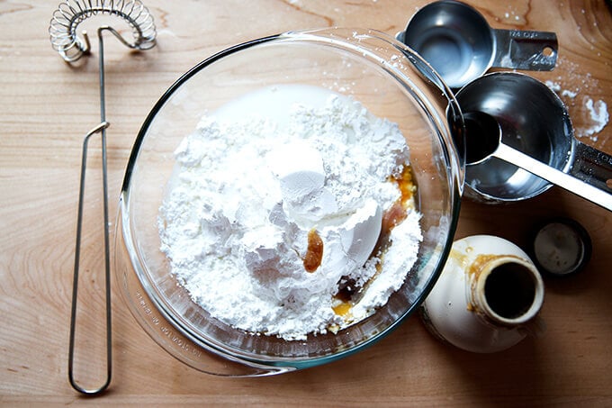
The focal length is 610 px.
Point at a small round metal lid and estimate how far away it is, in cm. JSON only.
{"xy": [562, 247], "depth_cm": 44.2}
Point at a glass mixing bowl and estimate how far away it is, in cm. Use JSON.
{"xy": [245, 75], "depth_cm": 43.5}
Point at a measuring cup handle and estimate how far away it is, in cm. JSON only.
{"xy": [526, 49], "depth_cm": 43.6}
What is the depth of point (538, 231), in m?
0.436
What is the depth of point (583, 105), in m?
0.449
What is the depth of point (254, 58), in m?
0.431
